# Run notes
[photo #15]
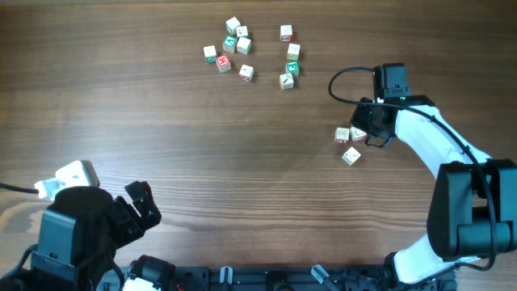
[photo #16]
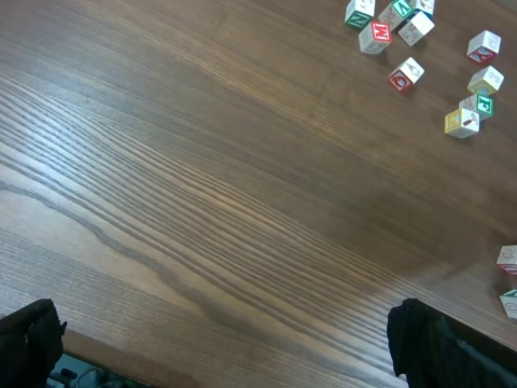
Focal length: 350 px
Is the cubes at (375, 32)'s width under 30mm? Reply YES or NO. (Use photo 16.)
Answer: NO
